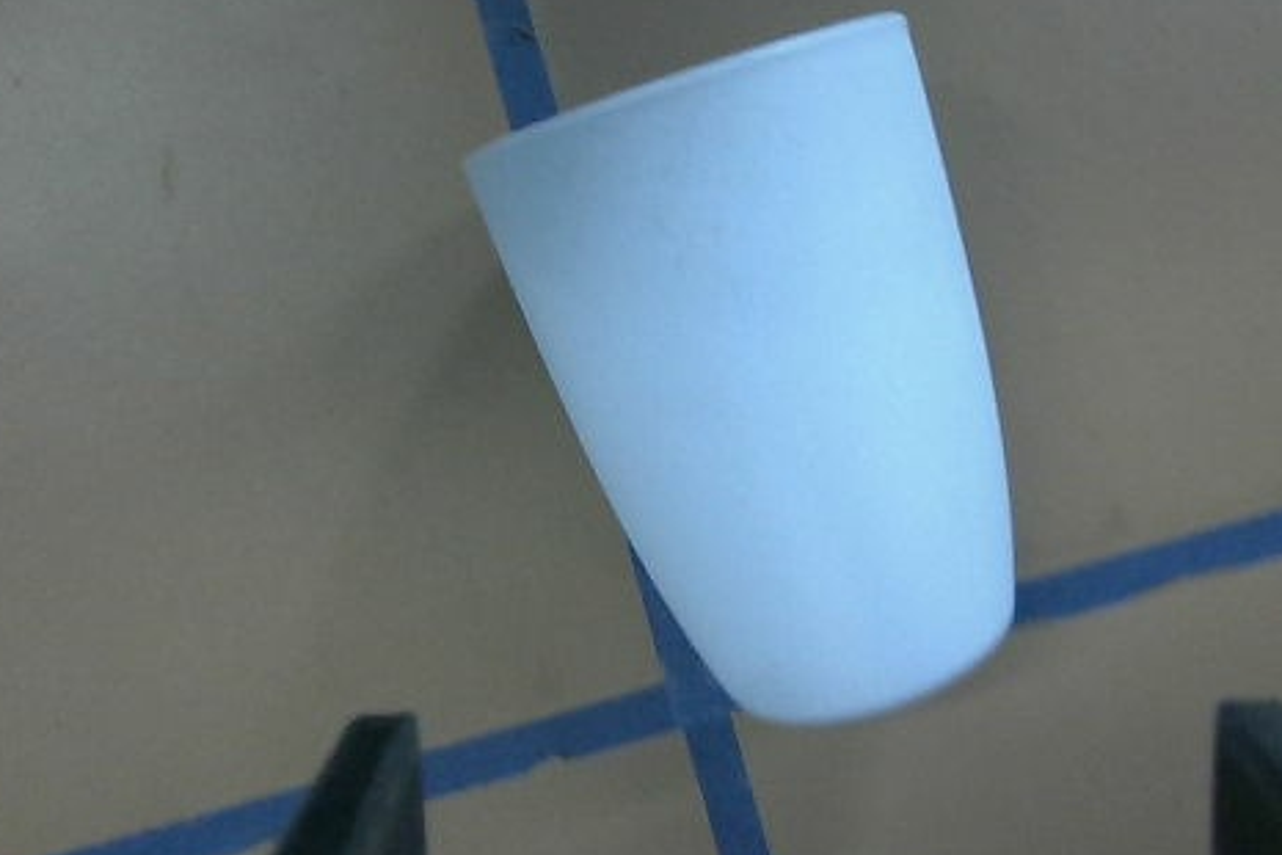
For the cup, the width is 70 millimetres.
